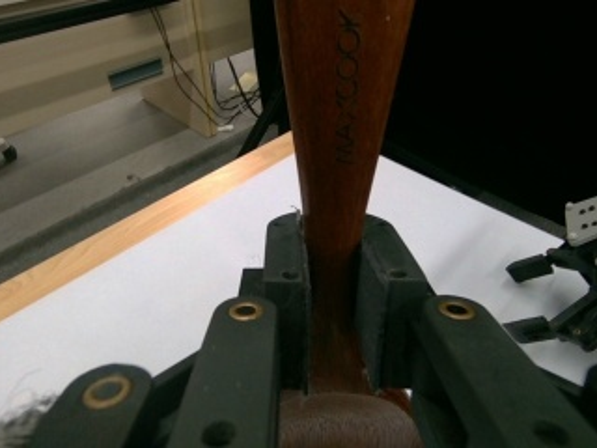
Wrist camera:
If I'm looking through this camera, how far away is the spot at pixel (375,376) in m? Return JSON. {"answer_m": 0.08}
Which one is closer up, the spot at pixel (125,53) or the spot at pixel (208,165)? Return JSON. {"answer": "spot at pixel (125,53)"}
How far does the spot at pixel (32,252) sit from the spot at pixel (125,53) in m? Return JSON. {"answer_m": 0.77}
Estimate depth: the spot at pixel (32,252). (in m) Return JSON. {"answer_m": 1.34}
How far is the spot at pixel (208,165) located from the spot at pixel (189,103) in m? Return JSON. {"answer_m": 0.32}
which is nearer, the spot at pixel (305,178) or the spot at pixel (189,103)
Return JSON. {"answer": "spot at pixel (305,178)"}
